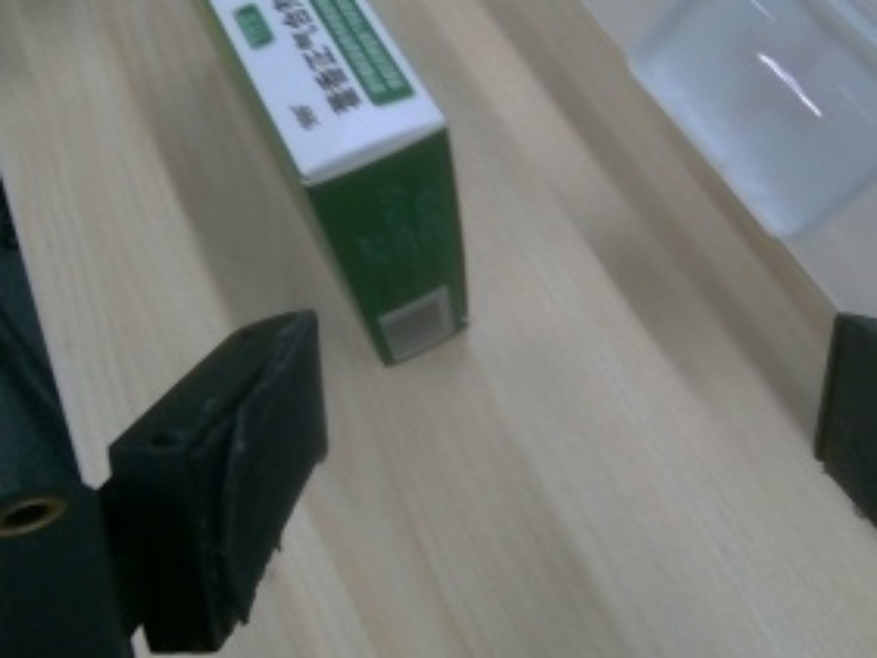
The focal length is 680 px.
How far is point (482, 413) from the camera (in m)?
0.194
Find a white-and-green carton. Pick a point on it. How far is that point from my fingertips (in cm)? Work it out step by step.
Where the fingertips would meet: pixel (561, 341), depth ≈ 11.2 cm
White-and-green carton: pixel (354, 113), depth ≈ 12.0 cm
Ahead = object depth − fingertip depth = 12.0 − 11.2 = 0.8 cm
Right of the fingertips ≈ -3.6 cm
Down from the fingertips ≈ -4.0 cm
Distance = √(ahead² + right² + down²) = √(0.8² + (-3.6)² + (-4.0)²) = 5.4 cm
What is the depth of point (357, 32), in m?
0.128
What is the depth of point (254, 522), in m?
0.076
